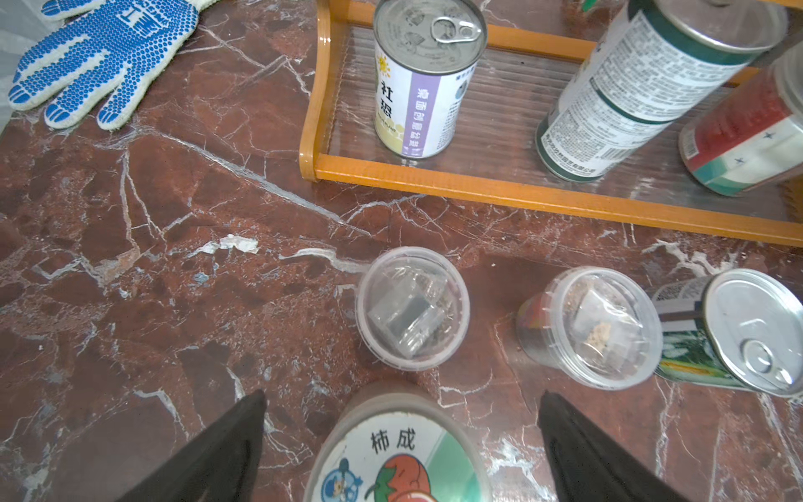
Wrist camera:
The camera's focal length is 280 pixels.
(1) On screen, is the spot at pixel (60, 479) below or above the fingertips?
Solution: The spot at pixel (60, 479) appears below the fingertips in the frame.
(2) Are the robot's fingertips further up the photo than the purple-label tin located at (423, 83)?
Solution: No.
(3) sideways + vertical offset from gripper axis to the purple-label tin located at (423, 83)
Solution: It's 1.5 cm to the right and 9.5 cm up in the gripper's frame.
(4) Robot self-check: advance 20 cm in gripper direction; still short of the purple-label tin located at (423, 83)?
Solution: No
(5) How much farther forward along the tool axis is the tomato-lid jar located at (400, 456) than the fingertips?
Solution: About 1.1 cm, forward only.
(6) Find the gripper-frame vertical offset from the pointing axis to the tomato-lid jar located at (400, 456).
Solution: For the arm to point straight at the tomato-lid jar located at (400, 456), its up/down shift in the gripper's own frame is 4.6 cm down.
